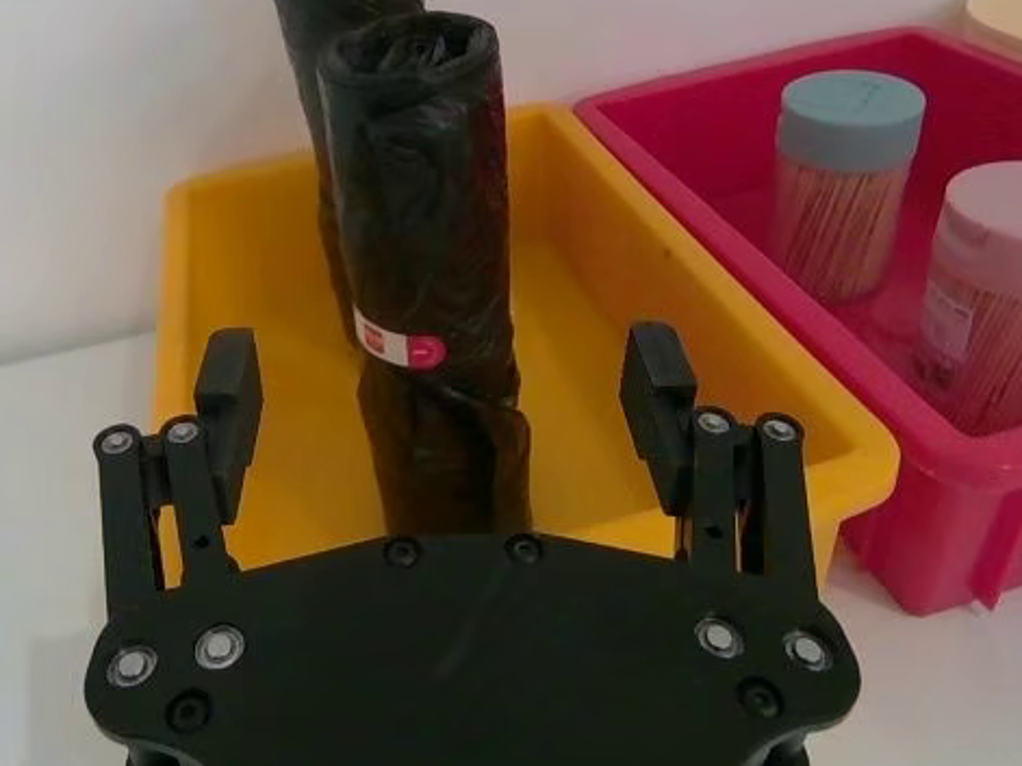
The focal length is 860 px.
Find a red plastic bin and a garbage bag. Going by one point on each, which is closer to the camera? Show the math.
Red plastic bin: at (1007, 511), depth ≈ 21.7 cm
Garbage bag: at (409, 83), depth ≈ 17.9 cm
Compare the depths: 17.9 < 21.7
Closer: garbage bag
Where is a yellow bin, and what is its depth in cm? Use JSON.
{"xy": [602, 261], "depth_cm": 34.5}
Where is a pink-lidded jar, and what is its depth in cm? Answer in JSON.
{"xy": [1016, 300], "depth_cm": 24.7}
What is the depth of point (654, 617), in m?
0.106
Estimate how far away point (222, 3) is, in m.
0.348
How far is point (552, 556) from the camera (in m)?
0.115
